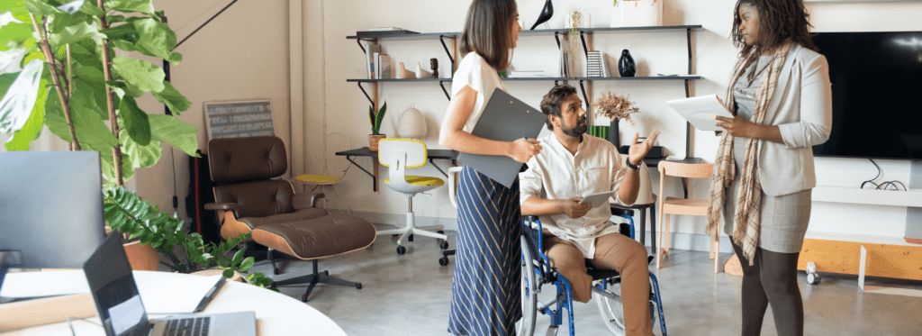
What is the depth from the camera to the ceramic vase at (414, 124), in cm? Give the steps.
Edges: (412, 106), (412, 138)
Physical size parallel to the image plane ≈ 26.3 cm
Size in the image = 138 - 106 = 32 px
Focal length ≈ 620 px
Depth = focal length · physical size / size in the image = 620 · 26.3 / 32 = 509.6 cm
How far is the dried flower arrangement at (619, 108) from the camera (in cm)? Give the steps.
Edges: (594, 101), (638, 112)
Physical size parallel to the image plane ≈ 31.8 cm
Size in the image = √((638 - 594)² + (112 - 101)²) = 45 px
Depth = focal length · physical size / size in the image = 620 · 31.8 / 45 = 438.1 cm
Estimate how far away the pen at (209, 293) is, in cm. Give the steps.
Edges: (224, 276), (196, 312)
Physical size parallel to the image plane ≈ 8.6 cm
Size in the image = √((224 - 196)² + (312 - 276)²) = 46 px
Depth = focal length · physical size / size in the image = 620 · 8.6 / 46 = 115.9 cm
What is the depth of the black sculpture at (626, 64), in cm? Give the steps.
Edges: (625, 48), (627, 77)
Physical size parallel to the image plane ≈ 19.9 cm
Size in the image = √((627 - 625)² + (77 - 48)²) = 29 px
Depth = focal length · physical size / size in the image = 620 · 19.9 / 29 = 425.4 cm
